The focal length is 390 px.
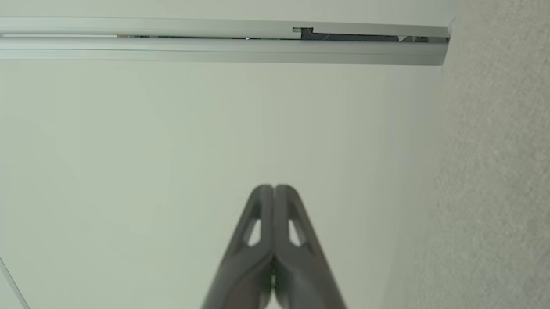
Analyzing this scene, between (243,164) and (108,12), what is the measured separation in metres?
0.362

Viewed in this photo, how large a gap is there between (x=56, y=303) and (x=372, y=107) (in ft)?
3.282

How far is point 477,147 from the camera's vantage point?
10.83 inches

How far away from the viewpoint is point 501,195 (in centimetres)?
23.7

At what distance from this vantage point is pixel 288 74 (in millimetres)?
688

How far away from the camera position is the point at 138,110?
73.3cm

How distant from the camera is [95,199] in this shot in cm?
84.7

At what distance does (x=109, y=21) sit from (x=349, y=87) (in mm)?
428

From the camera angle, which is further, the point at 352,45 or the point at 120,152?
the point at 120,152

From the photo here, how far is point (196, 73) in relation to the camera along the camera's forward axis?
0.692 metres

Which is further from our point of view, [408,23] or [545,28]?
[408,23]

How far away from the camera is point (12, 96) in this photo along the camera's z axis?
724 mm

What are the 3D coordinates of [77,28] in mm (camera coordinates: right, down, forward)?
(-339, -216, 663)

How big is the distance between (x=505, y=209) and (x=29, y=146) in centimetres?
84.7

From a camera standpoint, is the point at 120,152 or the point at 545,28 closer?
the point at 545,28

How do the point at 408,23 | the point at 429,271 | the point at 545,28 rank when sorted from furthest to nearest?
1. the point at 408,23
2. the point at 429,271
3. the point at 545,28

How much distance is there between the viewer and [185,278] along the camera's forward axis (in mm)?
977

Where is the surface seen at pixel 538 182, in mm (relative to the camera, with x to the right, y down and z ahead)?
(143, 15, 202)

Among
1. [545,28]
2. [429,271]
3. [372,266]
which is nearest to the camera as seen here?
[545,28]

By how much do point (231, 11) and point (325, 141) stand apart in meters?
0.292

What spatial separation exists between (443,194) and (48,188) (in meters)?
0.819

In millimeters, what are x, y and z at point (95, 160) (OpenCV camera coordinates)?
(-372, 13, 794)

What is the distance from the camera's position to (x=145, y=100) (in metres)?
0.723
